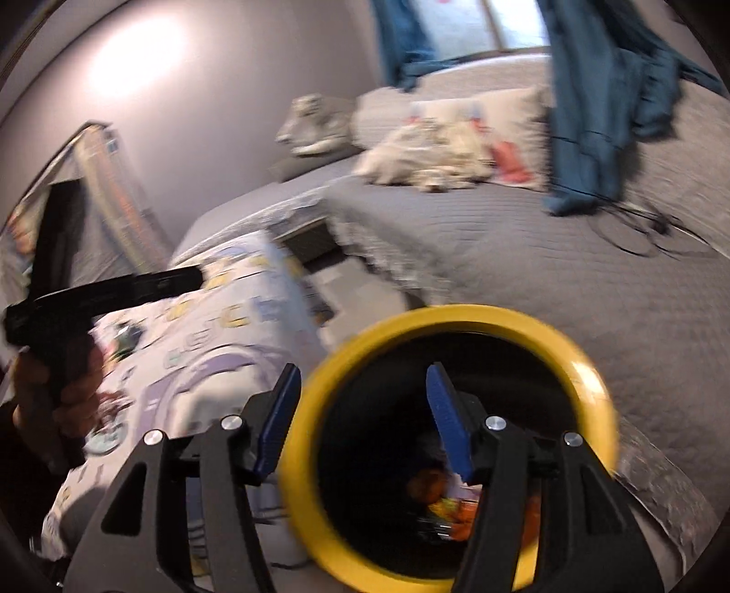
Seen from the camera, point x=200, y=206 lies at a depth of 195cm.
Point x=422, y=450 has a depth from the camera of 34cm.
Point x=578, y=239 and point x=468, y=143 sit about 57cm from each other.
